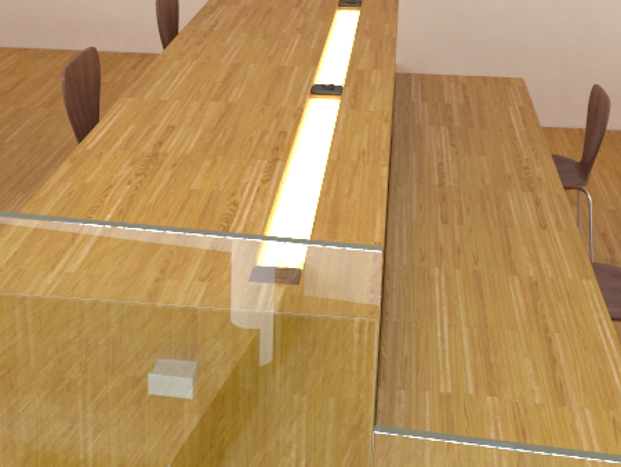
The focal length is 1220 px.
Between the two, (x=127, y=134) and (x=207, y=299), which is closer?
(x=207, y=299)

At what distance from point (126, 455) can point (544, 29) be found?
4827 mm

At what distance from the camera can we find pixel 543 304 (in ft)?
9.68

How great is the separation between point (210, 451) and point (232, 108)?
1.42 metres

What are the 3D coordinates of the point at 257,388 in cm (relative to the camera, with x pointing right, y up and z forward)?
(-9, -26, 205)

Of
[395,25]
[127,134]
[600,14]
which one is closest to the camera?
[127,134]

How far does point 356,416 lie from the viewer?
2039mm

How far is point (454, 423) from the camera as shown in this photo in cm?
241

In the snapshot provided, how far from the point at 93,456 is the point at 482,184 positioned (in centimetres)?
194

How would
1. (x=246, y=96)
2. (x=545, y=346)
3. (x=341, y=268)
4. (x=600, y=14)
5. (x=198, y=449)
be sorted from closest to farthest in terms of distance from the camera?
(x=341, y=268) < (x=198, y=449) < (x=545, y=346) < (x=246, y=96) < (x=600, y=14)

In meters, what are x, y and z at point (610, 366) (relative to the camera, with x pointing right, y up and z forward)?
(0.63, -0.28, 2.66)

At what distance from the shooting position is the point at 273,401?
205 centimetres

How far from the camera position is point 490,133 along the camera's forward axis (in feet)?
14.1

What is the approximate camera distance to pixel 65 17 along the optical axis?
6.65 metres

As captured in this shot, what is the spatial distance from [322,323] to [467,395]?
0.63 m

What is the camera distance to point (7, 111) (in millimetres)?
5477

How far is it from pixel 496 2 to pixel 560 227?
324 cm

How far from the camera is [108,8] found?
21.7ft

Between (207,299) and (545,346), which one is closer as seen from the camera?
(207,299)

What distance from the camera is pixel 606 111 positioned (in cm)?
437

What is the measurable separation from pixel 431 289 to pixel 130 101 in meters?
1.00

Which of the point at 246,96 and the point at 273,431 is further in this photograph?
the point at 246,96

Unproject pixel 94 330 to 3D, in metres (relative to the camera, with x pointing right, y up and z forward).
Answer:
(-0.37, -0.17, 2.06)
